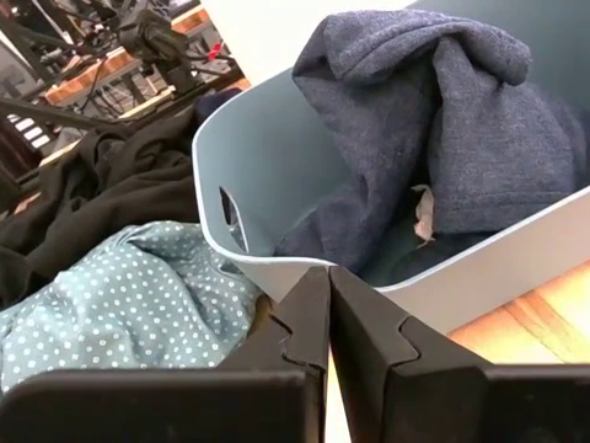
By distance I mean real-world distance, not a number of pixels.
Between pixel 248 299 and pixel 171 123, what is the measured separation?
8.80 inches

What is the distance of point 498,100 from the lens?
0.20 meters

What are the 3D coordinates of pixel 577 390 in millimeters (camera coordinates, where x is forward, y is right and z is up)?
(34, 25, -15)

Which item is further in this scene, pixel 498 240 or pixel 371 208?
pixel 371 208

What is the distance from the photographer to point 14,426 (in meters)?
0.03

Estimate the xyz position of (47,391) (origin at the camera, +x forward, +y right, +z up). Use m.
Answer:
(0.033, -0.021, -0.014)

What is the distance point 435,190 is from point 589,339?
4.23 inches

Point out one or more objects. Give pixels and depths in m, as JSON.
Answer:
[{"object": "polka-dot cloth", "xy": [90, 321], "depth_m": 0.242}]

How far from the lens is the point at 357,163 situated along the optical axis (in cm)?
22.6

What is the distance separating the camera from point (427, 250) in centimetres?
25.7

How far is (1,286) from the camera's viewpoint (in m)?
0.34

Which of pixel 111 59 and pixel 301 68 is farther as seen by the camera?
pixel 111 59

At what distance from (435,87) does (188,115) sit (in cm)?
28.3

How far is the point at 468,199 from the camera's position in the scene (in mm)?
201

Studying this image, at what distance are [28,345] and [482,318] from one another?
0.27 metres

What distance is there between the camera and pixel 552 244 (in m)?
0.19

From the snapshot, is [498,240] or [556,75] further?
[556,75]

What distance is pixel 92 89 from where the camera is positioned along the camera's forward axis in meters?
1.63
